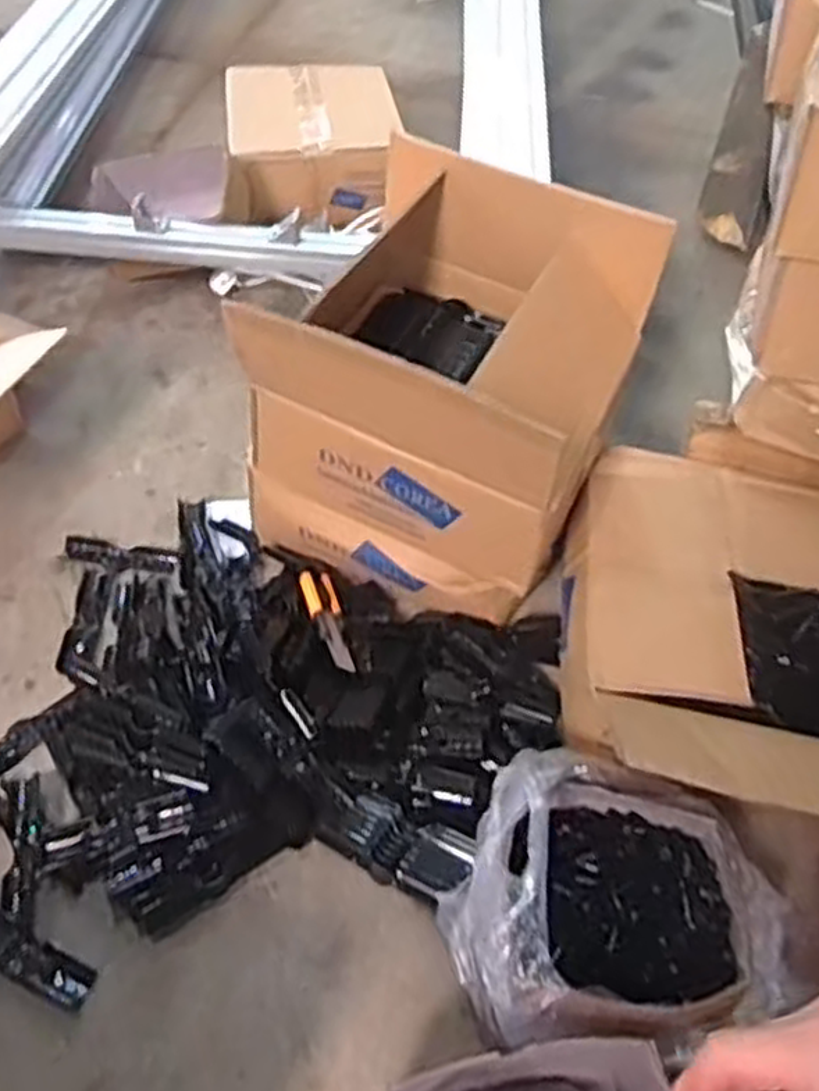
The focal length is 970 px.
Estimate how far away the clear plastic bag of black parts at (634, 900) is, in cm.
77.8
